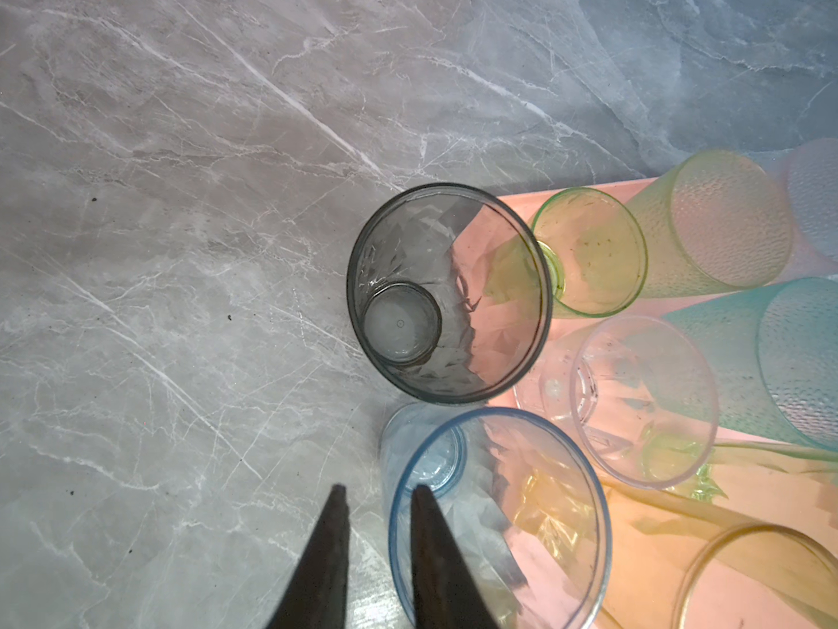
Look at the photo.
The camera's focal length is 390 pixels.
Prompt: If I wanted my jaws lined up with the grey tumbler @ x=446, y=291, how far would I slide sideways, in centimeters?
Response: My estimate is 4.8 cm to the right.

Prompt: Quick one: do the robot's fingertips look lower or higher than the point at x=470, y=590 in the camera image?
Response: In the camera image, the robot's fingertips appear higher than the point at x=470, y=590.

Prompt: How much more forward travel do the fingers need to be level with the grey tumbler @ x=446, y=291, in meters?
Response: About 0.199 m, forward only.

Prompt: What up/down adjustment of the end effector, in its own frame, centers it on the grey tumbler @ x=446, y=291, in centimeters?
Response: You'd move 4.6 cm down.

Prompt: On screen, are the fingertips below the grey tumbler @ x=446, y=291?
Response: Yes.

